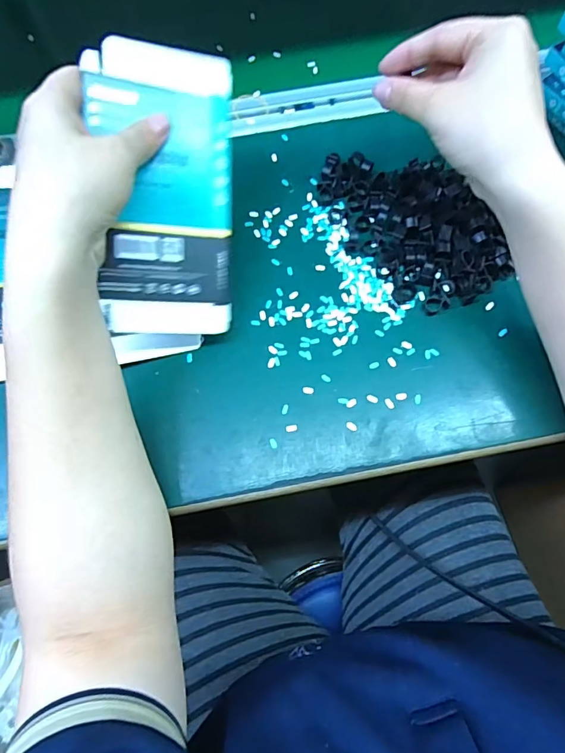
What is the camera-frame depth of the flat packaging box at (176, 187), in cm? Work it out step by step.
Opposite edges: (156, 44), (154, 332)
True span parallel to the image plane ≈ 18.7 cm
Apparent span = √((156 - 154)² + (332 - 44)²) = 288 px
Focal length ≈ 450 px
Depth = focal length × true span / apparent span = 450 × 18.7 / 288 = 29.2 cm
